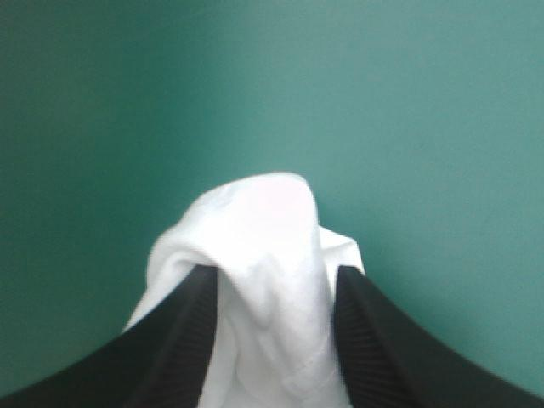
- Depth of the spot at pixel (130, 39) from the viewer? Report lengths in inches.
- 8.0 inches
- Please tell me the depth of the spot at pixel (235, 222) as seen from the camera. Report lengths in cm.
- 12.3 centimetres
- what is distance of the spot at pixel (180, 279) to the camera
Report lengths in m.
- 0.123 metres
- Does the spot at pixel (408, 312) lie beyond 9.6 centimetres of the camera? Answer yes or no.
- yes
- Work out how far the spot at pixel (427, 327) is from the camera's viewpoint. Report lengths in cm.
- 16.5 centimetres
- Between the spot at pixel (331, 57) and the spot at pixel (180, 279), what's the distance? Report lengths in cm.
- 11.6 centimetres
